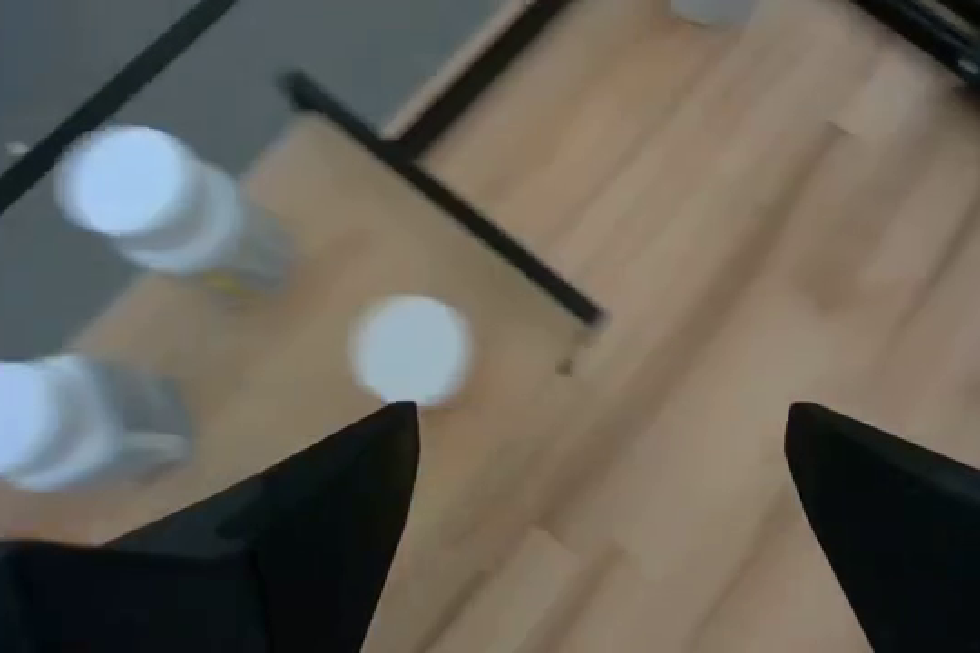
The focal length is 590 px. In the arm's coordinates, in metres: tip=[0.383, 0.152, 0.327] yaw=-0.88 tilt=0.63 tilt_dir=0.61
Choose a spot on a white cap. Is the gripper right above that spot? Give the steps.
White cap: pixel (412, 334)
Spot straight below the gripper: (548, 484)
Error right in the picture ≈ -0.062 m
Error up in the picture ≈ 0.051 m
Picture right, in the arm's axes = (cos(yaw), sin(yaw)) = (cos(-0.88), sin(-0.88)) = (0.637, -0.771)
Picture up, in the arm's axes = (-sin(yaw), cos(yaw)) = (0.771, 0.637)
Move = error right × picture right + error up × picture up = -0.062 × (0.637, -0.771) + 0.051 × (0.771, 0.637) = (0.000, 0.080) m
New position = tip + move = (0.383, 0.152) + (0.000, 0.080) = (0.383, 0.232) m
Distance to move = √(0.000² + 0.080²) = 0.080 m
Lined up (within 0.02 m)? 0.080 ≥ 0.02, so no
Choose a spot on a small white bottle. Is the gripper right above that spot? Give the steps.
Small white bottle: pixel (80, 419)
Spot straight below the gripper: (548, 484)
Error right in the picture ≈ -0.180 m
Error up in the picture ≈ 0.016 m
Picture right, in the arm's axes = (cos(yaw), sin(yaw)) = (cos(-0.88), sin(-0.88)) = (0.637, -0.771)
Picture up, in the arm's axes = (-sin(yaw), cos(yaw)) = (0.771, 0.637)
Move = error right × picture right + error up × picture up = -0.180 × (0.637, -0.771) + 0.016 × (0.771, 0.637) = (-0.102, 0.149) m
New position = tip + move = (0.383, 0.152) + (-0.102, 0.149) = (0.281, 0.301) m
Distance to move = √((-0.102)² + 0.149²) = 0.181 m
Lined up (within 0.02 m)? 0.181 ≥ 0.02, so no
